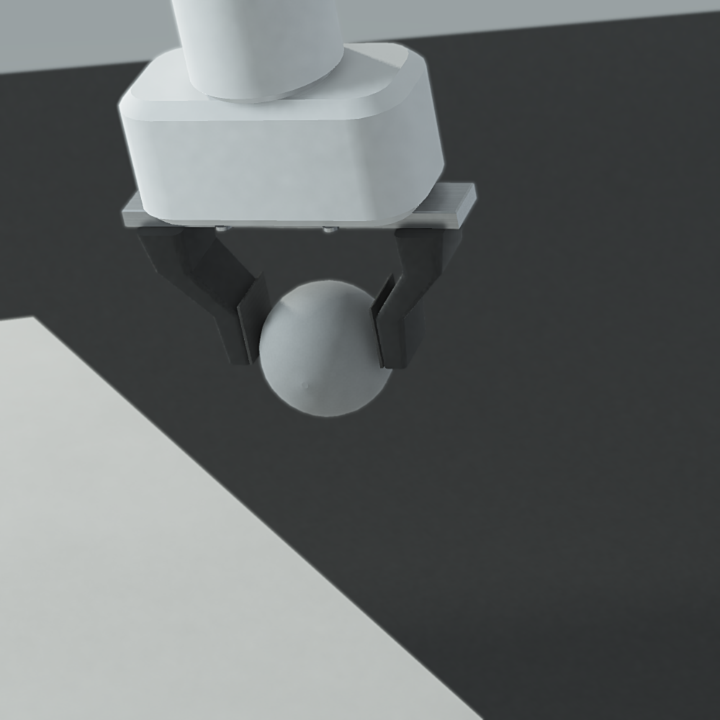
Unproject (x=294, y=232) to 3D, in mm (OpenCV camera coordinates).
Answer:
(-106, -205, 4839)

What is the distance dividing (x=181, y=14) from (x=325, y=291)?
104 mm

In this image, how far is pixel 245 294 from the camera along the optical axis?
91.6 centimetres

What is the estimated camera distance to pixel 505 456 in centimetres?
391.1

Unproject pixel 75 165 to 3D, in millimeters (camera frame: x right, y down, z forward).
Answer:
(-489, -333, 5183)

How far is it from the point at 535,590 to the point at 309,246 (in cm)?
136.7

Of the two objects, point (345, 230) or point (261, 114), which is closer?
point (261, 114)

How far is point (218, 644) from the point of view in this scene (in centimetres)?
116.0

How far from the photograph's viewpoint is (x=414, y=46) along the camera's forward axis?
6.070m

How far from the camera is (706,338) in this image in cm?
438.0

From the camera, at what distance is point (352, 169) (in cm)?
85.6

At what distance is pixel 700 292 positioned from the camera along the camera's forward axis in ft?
15.034

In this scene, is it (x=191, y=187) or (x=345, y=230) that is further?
(x=345, y=230)

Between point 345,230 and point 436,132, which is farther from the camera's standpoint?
point 345,230

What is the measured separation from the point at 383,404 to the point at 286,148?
10.605ft

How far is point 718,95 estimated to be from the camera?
5740 mm

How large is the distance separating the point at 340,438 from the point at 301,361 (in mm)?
3063

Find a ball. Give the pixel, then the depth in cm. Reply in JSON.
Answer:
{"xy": [322, 349], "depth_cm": 90.0}
